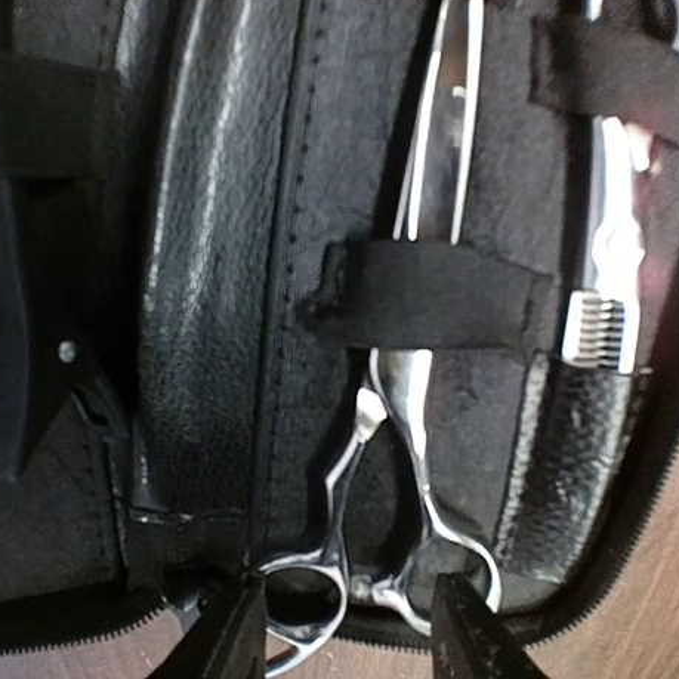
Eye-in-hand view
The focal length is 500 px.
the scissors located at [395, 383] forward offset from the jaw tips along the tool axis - 14 mm
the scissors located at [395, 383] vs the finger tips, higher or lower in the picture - Higher
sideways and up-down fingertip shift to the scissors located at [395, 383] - Right: 8 mm; up: 43 mm
